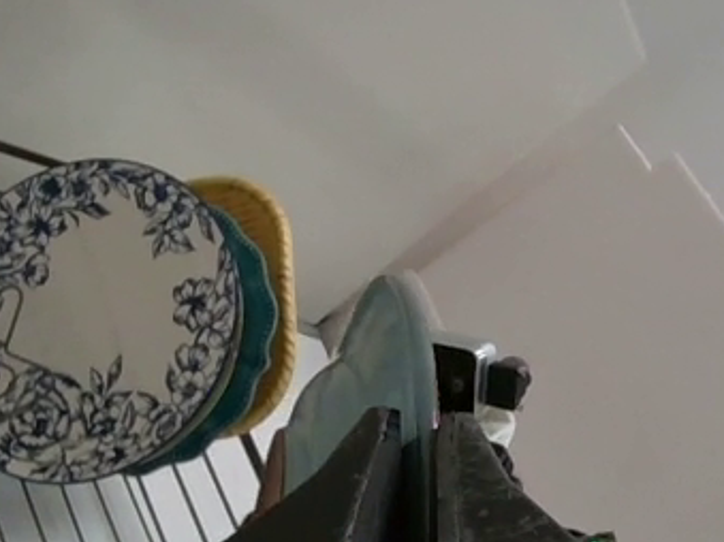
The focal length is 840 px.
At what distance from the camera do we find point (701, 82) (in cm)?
108.5

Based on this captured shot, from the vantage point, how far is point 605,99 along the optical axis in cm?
102.8

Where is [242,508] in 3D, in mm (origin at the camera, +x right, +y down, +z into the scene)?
(-108, 217, 762)

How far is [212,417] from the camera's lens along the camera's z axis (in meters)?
0.561

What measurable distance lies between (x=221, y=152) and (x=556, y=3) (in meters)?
0.362

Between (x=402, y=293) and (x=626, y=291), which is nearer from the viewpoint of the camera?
(x=402, y=293)

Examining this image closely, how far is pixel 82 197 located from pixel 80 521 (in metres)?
0.228

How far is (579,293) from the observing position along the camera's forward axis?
992 millimetres

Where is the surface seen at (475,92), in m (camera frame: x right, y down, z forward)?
(0.122, -0.189, 0.899)

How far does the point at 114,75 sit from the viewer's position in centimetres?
70.7

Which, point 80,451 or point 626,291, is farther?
point 626,291

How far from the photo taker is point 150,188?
57.2 cm

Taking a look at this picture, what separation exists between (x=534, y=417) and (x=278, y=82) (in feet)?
1.600

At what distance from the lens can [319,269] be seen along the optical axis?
1.066m

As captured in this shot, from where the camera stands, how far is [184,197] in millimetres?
563

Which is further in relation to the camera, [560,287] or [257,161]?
[560,287]

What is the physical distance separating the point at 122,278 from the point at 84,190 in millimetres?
68

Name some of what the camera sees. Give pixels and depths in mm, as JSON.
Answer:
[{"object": "orange-tan plate", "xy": [265, 235], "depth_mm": 622}, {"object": "dark teal plate", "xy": [250, 321], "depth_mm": 571}, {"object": "floral plate", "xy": [84, 321], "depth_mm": 563}]
